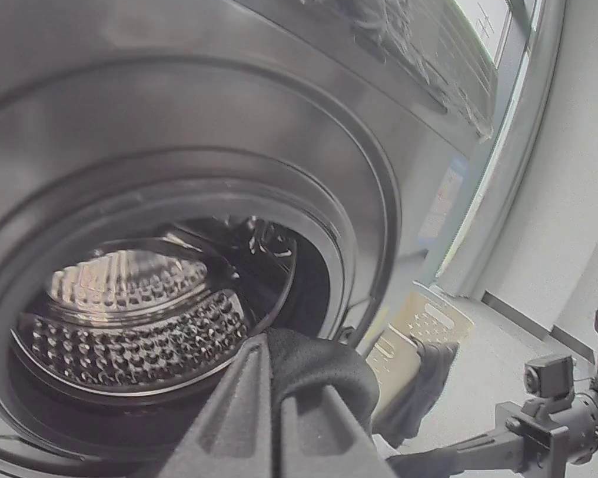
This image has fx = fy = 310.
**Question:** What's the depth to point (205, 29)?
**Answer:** 11.5 centimeters

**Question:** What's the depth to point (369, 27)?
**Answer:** 15.9 centimeters

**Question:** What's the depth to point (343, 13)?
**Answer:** 14.5 centimeters

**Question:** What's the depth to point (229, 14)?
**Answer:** 11.6 centimeters

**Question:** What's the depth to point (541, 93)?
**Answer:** 161.8 centimeters

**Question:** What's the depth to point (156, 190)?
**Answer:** 14.9 centimeters

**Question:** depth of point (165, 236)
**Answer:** 49.0 centimeters

